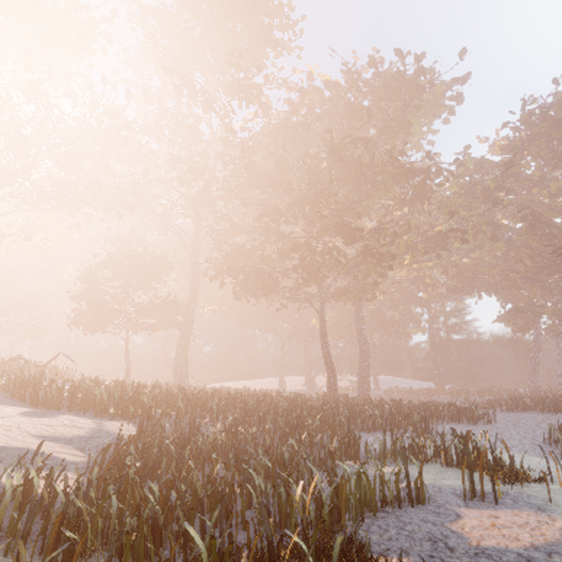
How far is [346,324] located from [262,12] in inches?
1653

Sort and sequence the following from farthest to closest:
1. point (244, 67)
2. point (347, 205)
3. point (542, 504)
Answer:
point (244, 67) → point (347, 205) → point (542, 504)

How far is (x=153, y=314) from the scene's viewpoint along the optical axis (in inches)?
1579

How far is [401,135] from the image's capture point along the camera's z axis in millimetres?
49561

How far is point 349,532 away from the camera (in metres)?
8.28

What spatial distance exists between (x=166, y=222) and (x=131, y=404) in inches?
1047

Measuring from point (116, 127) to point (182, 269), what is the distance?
2587 cm

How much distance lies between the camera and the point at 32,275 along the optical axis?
55871mm

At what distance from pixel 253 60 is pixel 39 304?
34118 mm

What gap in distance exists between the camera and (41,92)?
80.2 ft

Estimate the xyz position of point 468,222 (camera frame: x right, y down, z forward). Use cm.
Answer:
(1802, -550, 4724)

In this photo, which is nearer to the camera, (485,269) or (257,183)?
(257,183)

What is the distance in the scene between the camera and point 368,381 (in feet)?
151

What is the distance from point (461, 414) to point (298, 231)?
23.4 meters

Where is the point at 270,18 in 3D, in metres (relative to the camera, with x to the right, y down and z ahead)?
(-1.21, -25.41, 46.92)

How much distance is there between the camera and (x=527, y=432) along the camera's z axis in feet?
87.3

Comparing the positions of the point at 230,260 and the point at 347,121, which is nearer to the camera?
the point at 230,260

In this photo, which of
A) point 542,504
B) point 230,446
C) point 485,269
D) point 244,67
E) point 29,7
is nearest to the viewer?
point 542,504

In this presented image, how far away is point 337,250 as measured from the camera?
112 feet

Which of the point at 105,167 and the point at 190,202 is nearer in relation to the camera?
the point at 105,167

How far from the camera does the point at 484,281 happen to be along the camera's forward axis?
209 feet

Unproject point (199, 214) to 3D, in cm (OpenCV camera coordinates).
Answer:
(-750, -595, 4204)

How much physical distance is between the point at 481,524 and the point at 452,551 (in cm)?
164
